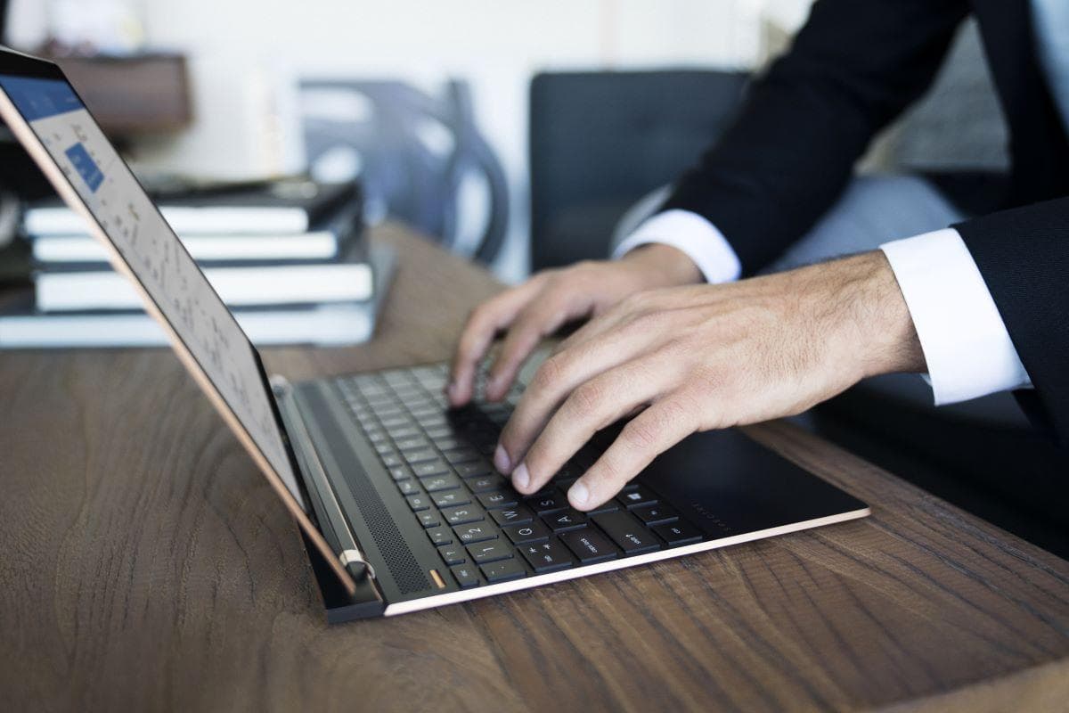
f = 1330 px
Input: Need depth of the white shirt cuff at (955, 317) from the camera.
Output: 58.7 centimeters
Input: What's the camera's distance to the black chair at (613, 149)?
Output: 218.9 centimeters
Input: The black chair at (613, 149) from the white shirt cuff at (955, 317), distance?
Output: 163.5 centimeters
